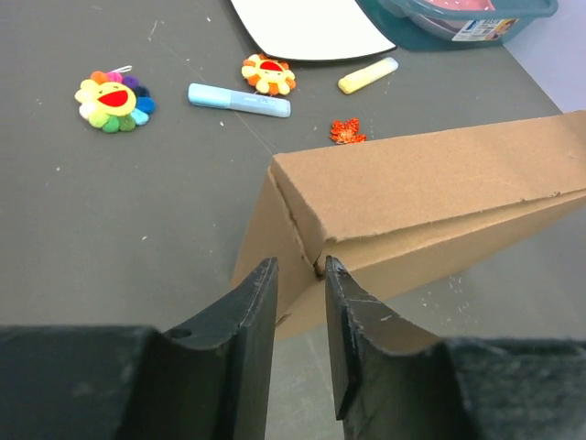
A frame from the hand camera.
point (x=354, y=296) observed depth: 101 millimetres.
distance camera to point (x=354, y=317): 85 millimetres.
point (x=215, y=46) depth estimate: 465 millimetres.
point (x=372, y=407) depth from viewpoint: 62 millimetres.
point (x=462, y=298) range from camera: 380 millimetres.
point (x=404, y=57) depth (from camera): 564 millimetres.
